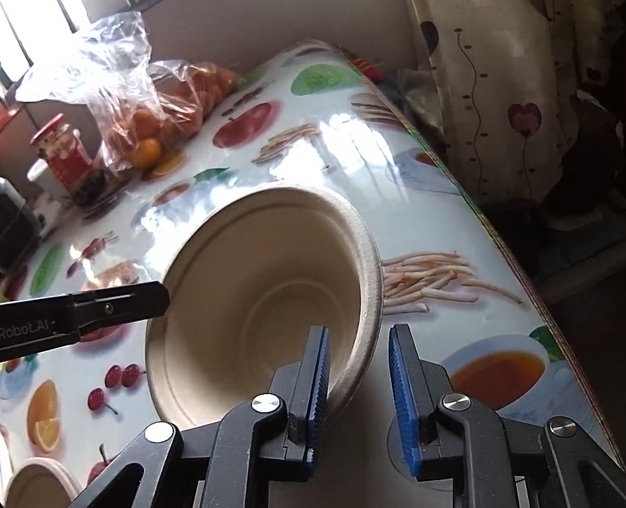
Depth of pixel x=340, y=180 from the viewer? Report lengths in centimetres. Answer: 25.3 cm.
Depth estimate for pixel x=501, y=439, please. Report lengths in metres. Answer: 0.061 m.
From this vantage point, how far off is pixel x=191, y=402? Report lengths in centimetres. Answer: 15.5 cm.
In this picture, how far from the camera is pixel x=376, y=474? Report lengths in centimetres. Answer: 12.8 cm.
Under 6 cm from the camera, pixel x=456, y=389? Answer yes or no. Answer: No.
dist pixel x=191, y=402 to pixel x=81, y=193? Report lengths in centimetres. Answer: 42.8 cm.
